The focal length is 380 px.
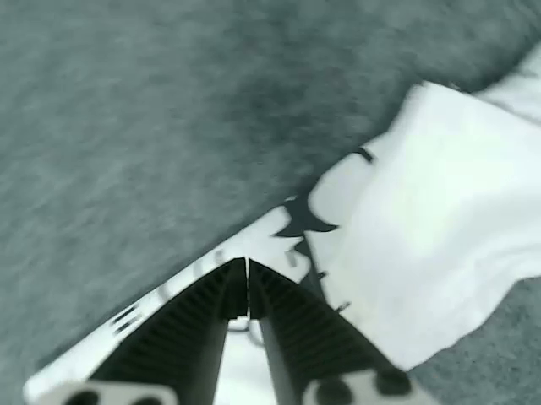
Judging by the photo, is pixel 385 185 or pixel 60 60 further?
pixel 60 60

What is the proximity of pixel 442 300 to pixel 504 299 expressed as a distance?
1.58 inches

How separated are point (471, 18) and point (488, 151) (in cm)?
7.3

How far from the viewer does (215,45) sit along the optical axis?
0.212 m

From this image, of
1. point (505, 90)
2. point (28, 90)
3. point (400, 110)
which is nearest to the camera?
point (505, 90)

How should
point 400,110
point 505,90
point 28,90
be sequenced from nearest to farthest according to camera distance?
point 505,90 < point 400,110 < point 28,90

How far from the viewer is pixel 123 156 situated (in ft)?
0.722

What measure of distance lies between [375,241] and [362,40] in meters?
0.107

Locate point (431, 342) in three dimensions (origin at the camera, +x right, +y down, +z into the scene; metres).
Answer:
(0.083, 0.071, 0.195)

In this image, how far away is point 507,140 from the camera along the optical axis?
0.581ft

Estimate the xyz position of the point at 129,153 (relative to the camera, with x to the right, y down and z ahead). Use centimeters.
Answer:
(-8.0, -2.9, 21.9)

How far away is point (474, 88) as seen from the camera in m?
0.198

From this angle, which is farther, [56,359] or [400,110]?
[56,359]

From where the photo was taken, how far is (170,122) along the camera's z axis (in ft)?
0.710

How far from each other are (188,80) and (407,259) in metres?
0.152

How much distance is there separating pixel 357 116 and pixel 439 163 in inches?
1.91

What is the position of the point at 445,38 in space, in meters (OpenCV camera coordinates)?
(0.091, -0.085, 0.198)

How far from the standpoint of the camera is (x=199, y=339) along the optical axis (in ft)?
0.306

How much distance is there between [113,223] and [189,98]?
84mm

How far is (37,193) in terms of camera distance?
22.7 centimetres

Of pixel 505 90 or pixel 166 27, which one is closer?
pixel 505 90

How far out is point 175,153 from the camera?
217 mm

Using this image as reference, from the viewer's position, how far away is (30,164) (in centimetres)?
22.7
